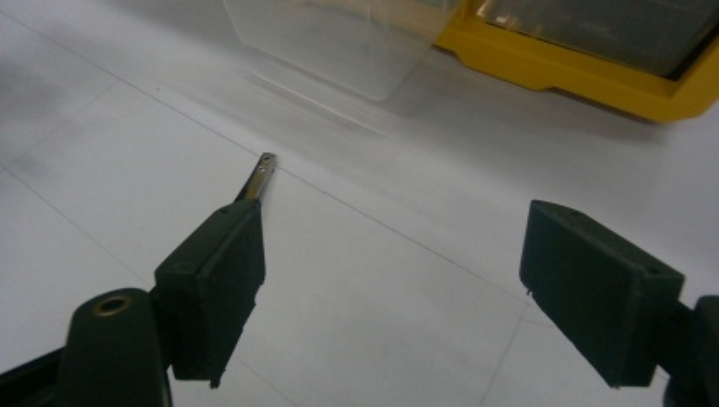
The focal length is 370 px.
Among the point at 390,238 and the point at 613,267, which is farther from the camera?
the point at 390,238

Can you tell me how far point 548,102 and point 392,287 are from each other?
0.496ft

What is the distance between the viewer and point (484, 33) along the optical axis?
0.733 feet

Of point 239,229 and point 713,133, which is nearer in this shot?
point 239,229

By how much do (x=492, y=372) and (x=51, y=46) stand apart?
0.388m

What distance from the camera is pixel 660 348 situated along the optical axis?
0.067m

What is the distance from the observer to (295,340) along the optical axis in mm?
169

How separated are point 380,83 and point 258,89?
10.2cm

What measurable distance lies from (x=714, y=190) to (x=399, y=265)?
0.167 m

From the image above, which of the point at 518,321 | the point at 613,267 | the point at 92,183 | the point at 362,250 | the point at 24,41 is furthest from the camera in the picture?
the point at 24,41

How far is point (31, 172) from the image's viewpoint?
232mm

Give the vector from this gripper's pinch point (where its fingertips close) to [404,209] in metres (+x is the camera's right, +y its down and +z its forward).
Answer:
(0.016, -0.003, 0.086)

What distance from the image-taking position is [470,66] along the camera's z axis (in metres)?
0.243

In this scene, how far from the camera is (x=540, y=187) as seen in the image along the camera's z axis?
0.198 m

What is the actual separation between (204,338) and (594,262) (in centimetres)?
7.8

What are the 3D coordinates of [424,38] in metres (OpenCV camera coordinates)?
(0.037, -0.093, 0.207)

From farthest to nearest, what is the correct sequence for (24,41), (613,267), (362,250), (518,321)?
(24,41)
(362,250)
(518,321)
(613,267)

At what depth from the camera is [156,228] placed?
0.673 ft

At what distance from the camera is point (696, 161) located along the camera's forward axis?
198 millimetres

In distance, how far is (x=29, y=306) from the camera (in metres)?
0.187

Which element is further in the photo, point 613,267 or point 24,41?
point 24,41

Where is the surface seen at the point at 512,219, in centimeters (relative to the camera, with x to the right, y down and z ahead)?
(8.0, 0.9, 19.0)

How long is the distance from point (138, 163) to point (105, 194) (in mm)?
26

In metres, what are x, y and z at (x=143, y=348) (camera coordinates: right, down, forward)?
(-0.032, 0.022, 0.054)

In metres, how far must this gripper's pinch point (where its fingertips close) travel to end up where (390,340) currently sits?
0.077

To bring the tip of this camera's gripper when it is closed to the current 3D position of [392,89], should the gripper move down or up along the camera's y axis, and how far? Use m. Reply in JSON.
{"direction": "up", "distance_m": 0.068}

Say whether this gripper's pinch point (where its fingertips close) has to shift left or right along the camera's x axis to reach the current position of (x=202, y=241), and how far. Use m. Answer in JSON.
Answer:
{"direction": "left", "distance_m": 0.041}
